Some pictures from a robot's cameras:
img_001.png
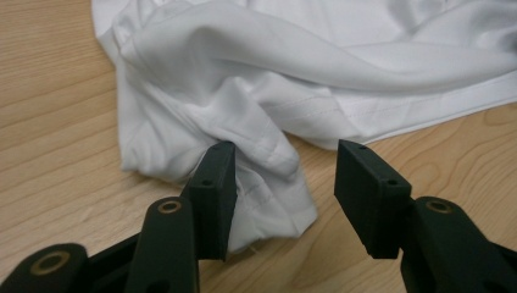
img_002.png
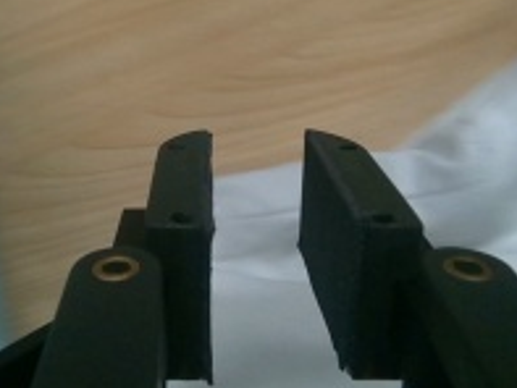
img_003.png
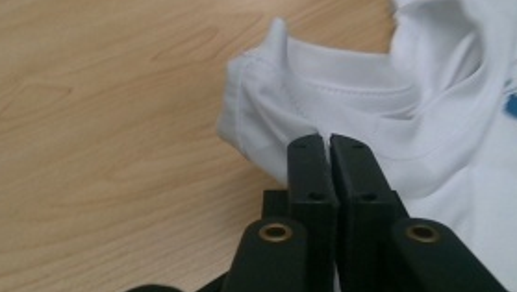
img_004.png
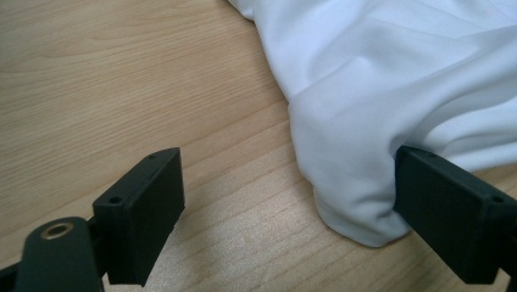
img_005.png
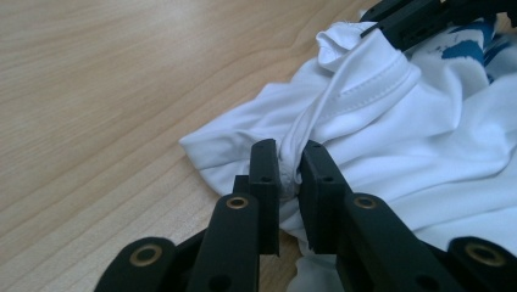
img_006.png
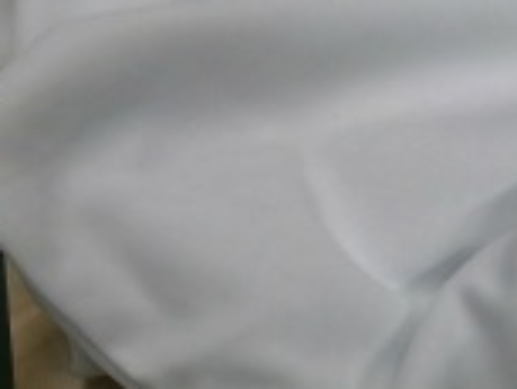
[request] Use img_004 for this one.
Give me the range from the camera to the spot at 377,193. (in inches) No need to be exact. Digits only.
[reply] 3
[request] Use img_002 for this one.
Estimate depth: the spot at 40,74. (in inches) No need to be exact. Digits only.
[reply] 8
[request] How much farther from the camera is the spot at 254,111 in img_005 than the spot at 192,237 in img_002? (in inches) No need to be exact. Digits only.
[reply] 2
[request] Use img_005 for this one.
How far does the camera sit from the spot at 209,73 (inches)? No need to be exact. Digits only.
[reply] 6
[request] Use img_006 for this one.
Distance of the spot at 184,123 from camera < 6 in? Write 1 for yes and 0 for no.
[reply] 1
